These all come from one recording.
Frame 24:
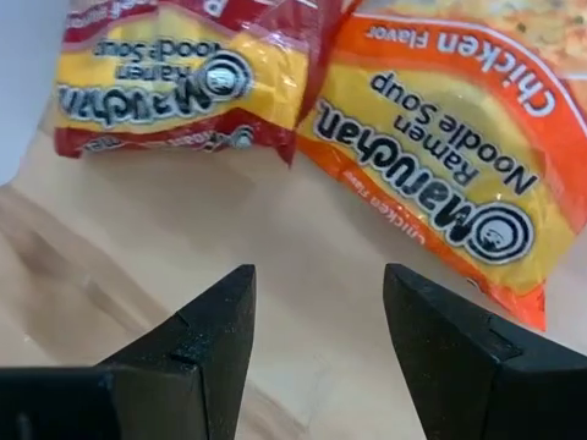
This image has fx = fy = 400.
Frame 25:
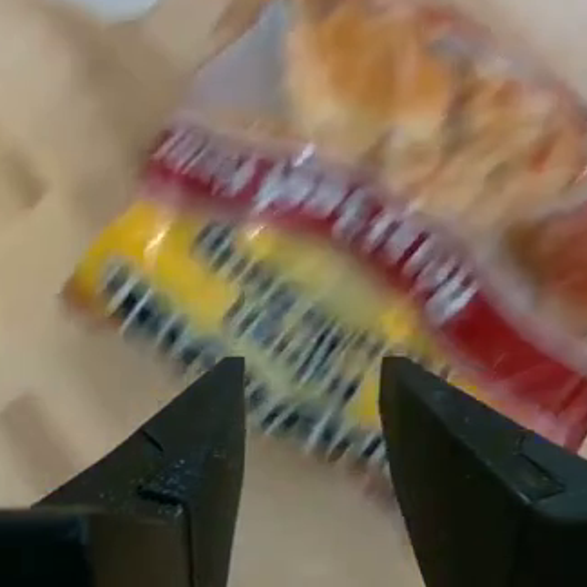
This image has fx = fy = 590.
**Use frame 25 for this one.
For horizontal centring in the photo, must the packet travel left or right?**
left

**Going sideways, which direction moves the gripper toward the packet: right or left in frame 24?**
left

